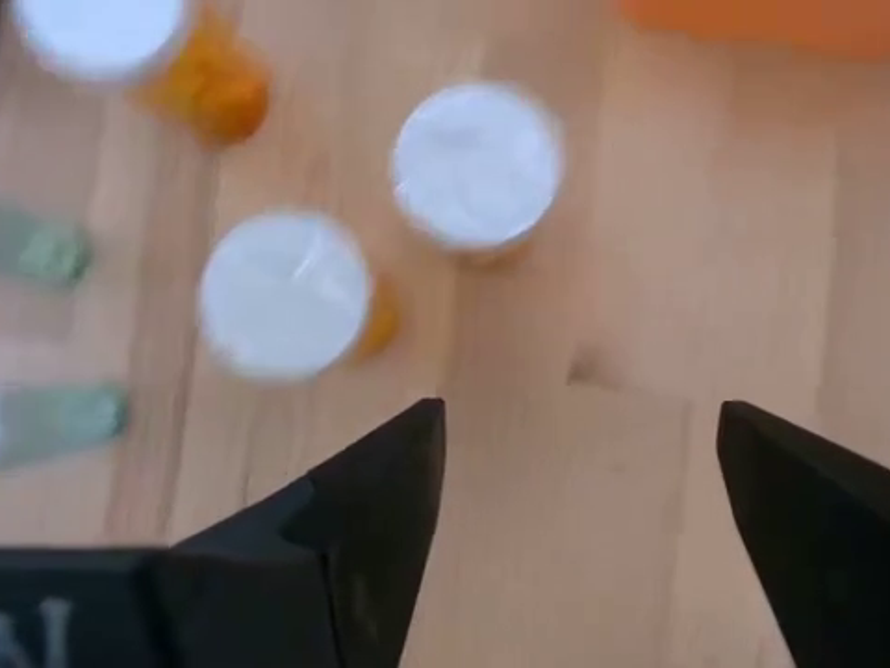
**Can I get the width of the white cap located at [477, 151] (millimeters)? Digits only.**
45

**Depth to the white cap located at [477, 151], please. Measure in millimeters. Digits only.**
158

